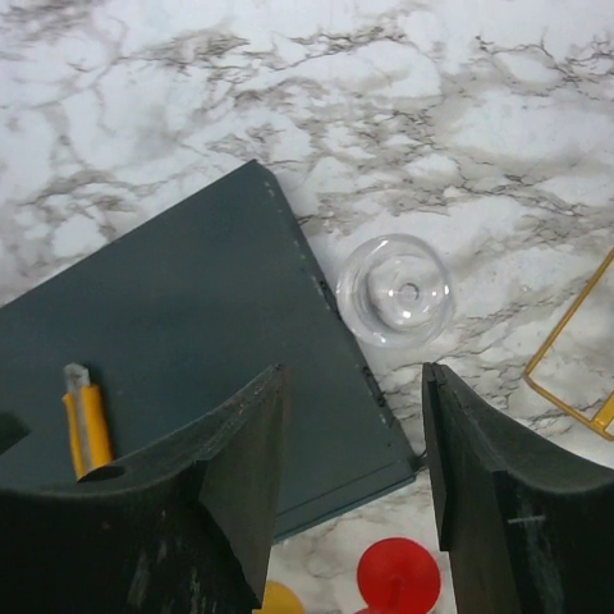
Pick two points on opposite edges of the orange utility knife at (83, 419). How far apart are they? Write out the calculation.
Real size ≈ 2.9 cm
Edge pixels: (69, 422), (103, 417)
Apparent size = sqrt((103 - 69)^2 + (422 - 417)^2) = 34 px
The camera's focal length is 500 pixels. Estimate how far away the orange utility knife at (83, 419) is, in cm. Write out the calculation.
Depth = focal length * real size / apparent size = 500 * 2.9 / 34 = 42.6 cm
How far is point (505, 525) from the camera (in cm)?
6.1
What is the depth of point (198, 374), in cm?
41.9
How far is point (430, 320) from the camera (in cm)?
25.8
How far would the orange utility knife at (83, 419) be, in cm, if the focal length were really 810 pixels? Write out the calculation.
Depth = focal length * real size / apparent size = 810 * 2.9 / 34 = 69.1 cm
